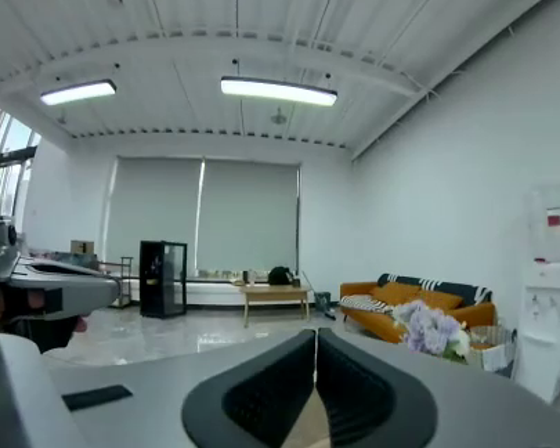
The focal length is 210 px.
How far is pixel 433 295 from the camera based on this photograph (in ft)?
5.121

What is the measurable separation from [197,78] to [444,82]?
2.800 meters

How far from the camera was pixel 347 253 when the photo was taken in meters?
3.531

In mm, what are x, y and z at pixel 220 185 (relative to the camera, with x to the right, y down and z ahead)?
(-1051, -665, 3682)

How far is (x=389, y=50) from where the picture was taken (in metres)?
1.541

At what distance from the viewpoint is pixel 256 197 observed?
370.9 cm

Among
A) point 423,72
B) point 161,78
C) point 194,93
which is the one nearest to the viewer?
point 423,72

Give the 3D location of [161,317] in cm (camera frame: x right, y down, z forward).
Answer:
(-169.4, 126.6, 266.5)

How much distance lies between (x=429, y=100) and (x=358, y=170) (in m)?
1.834

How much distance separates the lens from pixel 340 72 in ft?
5.777

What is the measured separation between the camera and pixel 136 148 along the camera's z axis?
348.4 cm

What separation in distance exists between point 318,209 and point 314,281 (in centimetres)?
126.0

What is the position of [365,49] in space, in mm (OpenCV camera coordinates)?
(760, -1737, 1598)

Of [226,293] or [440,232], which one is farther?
[226,293]

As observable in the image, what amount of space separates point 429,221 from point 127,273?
446.9cm

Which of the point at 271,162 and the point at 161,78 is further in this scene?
the point at 271,162

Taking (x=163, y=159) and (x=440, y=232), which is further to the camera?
(x=163, y=159)

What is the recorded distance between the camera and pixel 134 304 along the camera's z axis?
10.277ft

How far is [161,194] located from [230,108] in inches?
76.34

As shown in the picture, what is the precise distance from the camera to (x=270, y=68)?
203.4cm

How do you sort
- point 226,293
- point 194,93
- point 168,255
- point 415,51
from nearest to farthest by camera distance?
1. point 415,51
2. point 194,93
3. point 168,255
4. point 226,293

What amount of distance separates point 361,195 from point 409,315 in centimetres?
330.0

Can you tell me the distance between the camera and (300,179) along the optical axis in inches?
144.43
